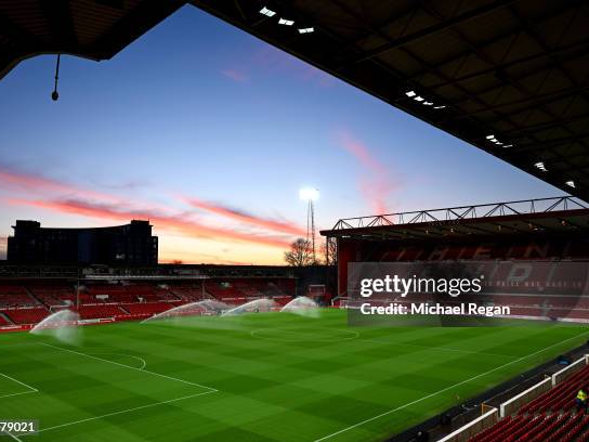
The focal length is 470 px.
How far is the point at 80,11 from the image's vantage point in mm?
6413

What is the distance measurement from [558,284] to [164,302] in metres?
46.1

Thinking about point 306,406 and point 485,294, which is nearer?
point 306,406

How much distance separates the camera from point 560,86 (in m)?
13.5

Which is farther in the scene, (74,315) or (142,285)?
(142,285)

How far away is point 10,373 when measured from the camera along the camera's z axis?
77.0 feet

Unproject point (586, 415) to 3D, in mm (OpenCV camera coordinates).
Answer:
(9119, 6078, 14776)

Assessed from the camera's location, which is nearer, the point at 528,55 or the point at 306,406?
the point at 528,55

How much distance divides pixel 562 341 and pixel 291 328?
21013mm

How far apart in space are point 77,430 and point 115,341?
1956cm

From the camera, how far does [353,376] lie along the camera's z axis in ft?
74.4

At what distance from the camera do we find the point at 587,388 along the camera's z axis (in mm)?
18048

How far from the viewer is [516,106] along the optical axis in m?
14.7

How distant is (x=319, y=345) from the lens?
1269 inches

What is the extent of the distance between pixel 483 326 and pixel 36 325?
40339 millimetres

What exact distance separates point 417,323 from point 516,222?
1614 cm

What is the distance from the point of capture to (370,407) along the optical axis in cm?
1776

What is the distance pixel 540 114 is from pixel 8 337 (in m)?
39.3

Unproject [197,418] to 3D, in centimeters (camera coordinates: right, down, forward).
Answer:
(-342, 698, 1650)

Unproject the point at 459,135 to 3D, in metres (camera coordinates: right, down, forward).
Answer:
(5.70, -2.93, 16.27)

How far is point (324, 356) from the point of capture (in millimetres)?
27745

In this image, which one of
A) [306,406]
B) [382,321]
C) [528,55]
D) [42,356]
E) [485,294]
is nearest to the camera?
[528,55]

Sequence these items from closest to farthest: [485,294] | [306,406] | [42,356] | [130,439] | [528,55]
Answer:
[528,55] < [130,439] < [306,406] < [42,356] < [485,294]
